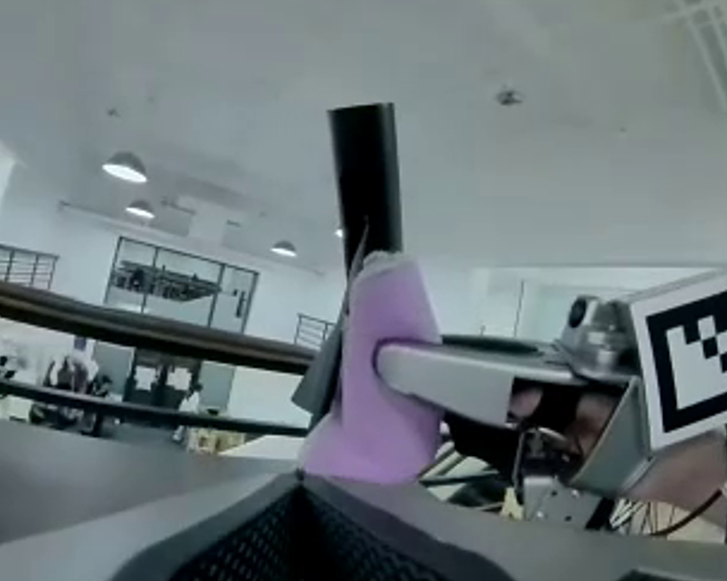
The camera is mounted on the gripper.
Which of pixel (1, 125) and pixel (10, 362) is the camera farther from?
pixel (10, 362)
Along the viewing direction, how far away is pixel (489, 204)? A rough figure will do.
4.1 metres
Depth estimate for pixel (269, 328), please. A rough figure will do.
6.6 metres
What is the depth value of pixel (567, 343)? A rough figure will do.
0.2 metres
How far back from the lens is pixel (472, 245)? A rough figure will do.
4.2 metres
